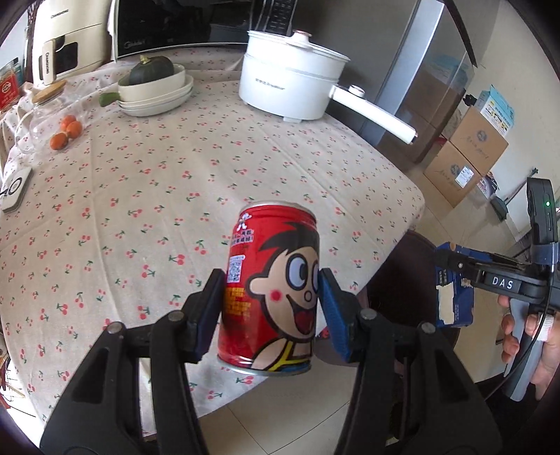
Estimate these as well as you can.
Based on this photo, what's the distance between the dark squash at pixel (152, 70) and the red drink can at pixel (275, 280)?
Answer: About 443 millimeters, straight-line.
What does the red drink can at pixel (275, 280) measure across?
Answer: Maybe 45 millimeters.
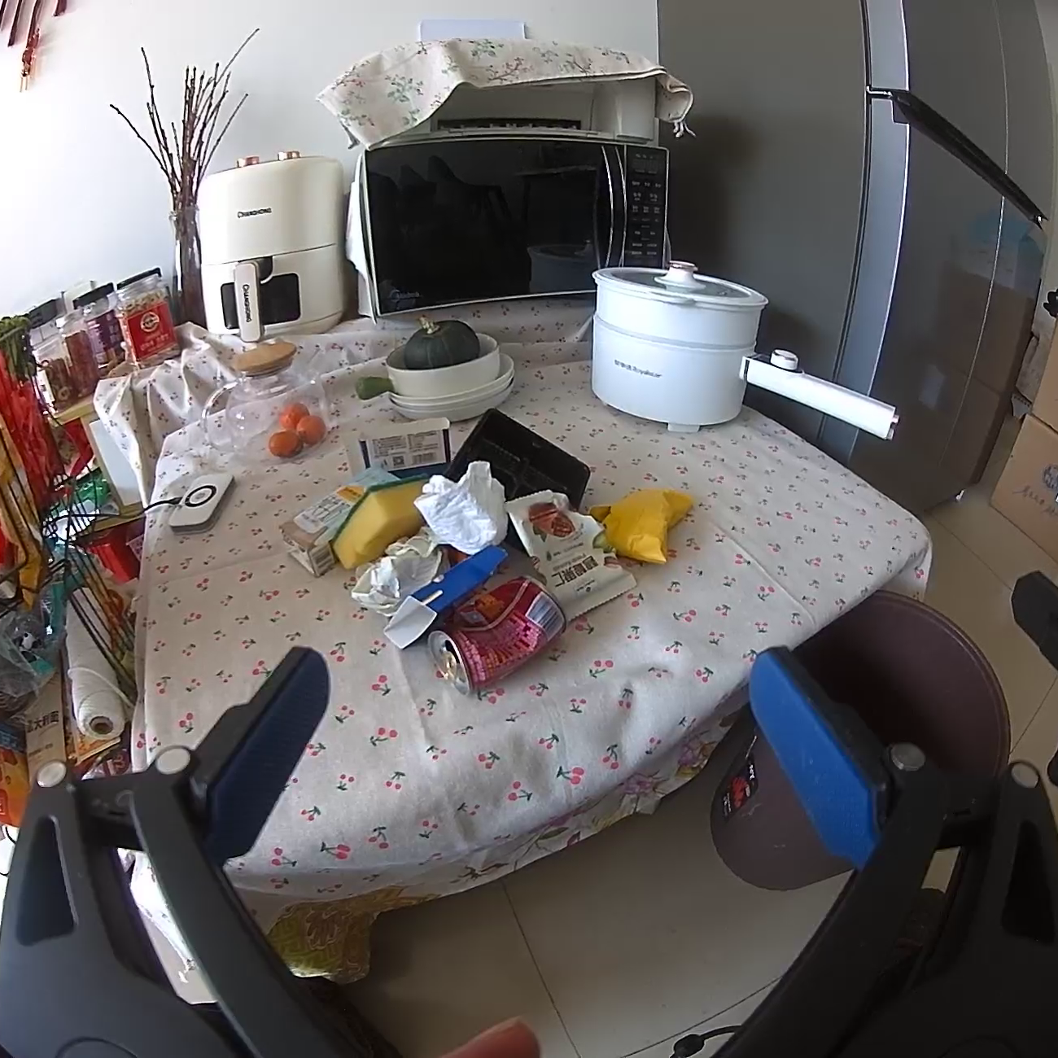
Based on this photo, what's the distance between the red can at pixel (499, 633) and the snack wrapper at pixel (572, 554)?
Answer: About 92 millimeters, straight-line.
